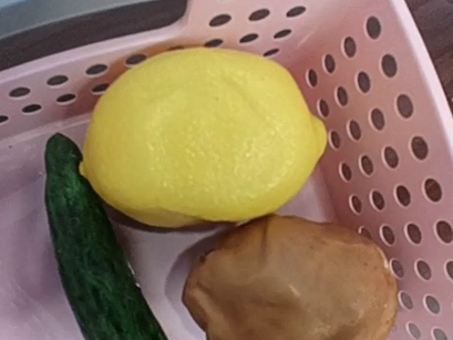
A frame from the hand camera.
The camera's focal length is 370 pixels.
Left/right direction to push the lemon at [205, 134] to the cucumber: left.
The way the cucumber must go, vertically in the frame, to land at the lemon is up.
